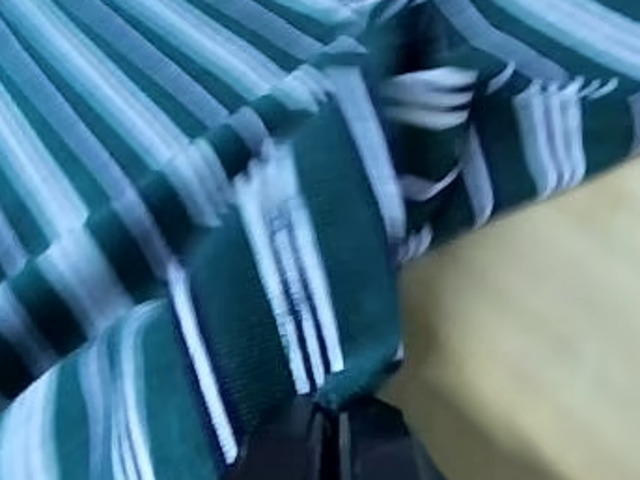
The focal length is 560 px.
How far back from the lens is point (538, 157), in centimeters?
13.1 centimeters
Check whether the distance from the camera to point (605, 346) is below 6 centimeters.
no
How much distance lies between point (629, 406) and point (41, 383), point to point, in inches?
4.8 inches
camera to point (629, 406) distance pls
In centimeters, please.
10.2 centimeters
